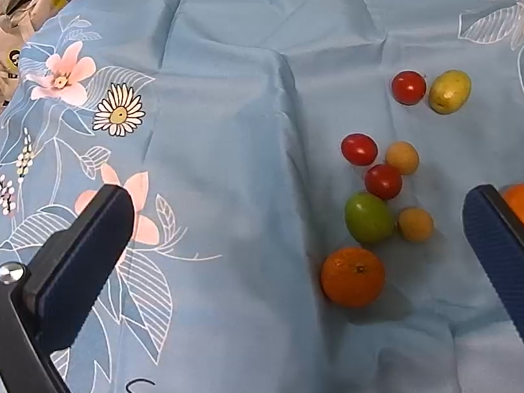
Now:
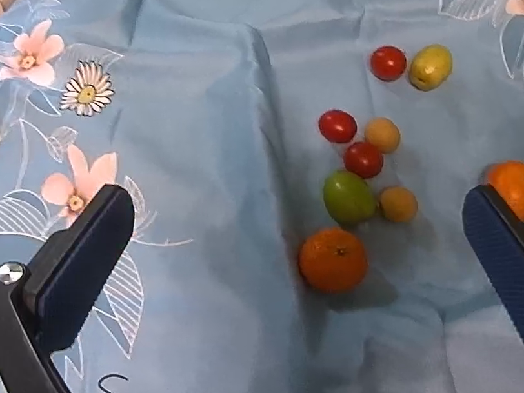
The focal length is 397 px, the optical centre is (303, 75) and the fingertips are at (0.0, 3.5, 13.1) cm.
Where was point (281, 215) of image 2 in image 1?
[306, 236]
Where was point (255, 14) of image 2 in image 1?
[281, 39]
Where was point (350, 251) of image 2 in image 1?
[369, 268]
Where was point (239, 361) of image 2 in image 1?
[264, 368]
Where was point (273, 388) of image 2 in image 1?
out of view
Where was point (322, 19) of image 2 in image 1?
[347, 44]
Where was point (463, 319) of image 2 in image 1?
[474, 333]
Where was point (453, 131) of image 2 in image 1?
[470, 154]
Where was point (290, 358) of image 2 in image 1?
[311, 366]
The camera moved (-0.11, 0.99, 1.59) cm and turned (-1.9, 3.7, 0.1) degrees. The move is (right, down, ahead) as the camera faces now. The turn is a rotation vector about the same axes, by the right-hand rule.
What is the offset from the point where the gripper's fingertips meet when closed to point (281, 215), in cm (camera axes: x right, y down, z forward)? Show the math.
Match in image 1: (306, 236)
Lens distortion: small
Without the rotation = (306, 236) rotated by (1.9, -3.7, -0.1) degrees = (281, 221)
Disparity in y = 221 - 215 = 6 px, too small to triangulate
Depth by eye ~ 23.8 cm
Right of the camera ~ -1.4 cm
Down from the camera ~ 8.8 cm
Offset = (right, down, depth) - fingertips = (-1.4, 8.8, 23.8) - (0.0, 3.5, 13.1) = (-1.4, 5.3, 10.7) cm
Is that point where the fingertips would close? no
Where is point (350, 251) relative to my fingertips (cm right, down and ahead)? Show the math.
Match in image 1: (369, 268)
Lens distortion: too large to triangulate
Depth by eye ~ 21.7 cm
Right of the camera ~ 2.8 cm
Down from the camera ~ 10.4 cm
Offset = (right, down, depth) - fingertips = (2.8, 10.4, 21.7) - (0.0, 3.5, 13.1) = (2.8, 6.9, 8.6) cm
Is that point where the fingertips would close? no
